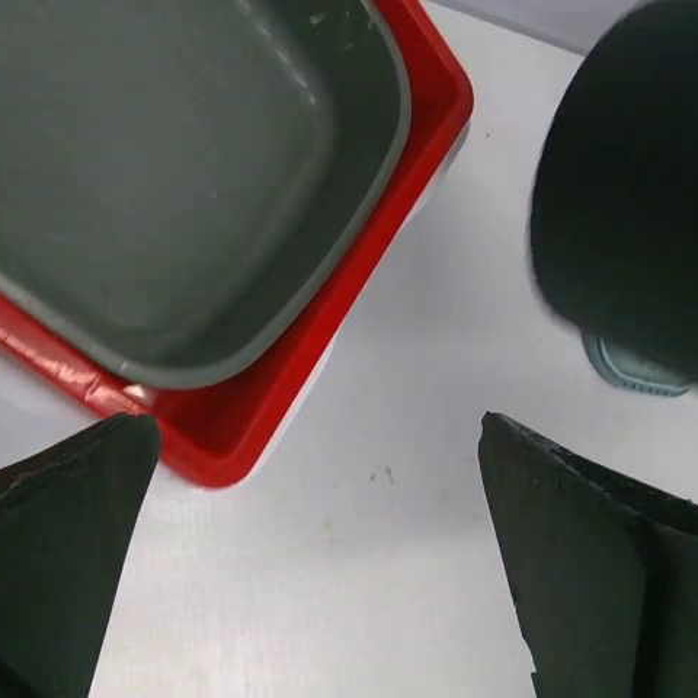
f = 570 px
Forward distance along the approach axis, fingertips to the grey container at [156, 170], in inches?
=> 8.5
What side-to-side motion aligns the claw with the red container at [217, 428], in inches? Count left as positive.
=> 1.6
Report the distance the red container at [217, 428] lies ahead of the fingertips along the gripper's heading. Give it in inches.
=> 2.1
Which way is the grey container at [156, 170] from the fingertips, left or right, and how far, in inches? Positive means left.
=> 3.7
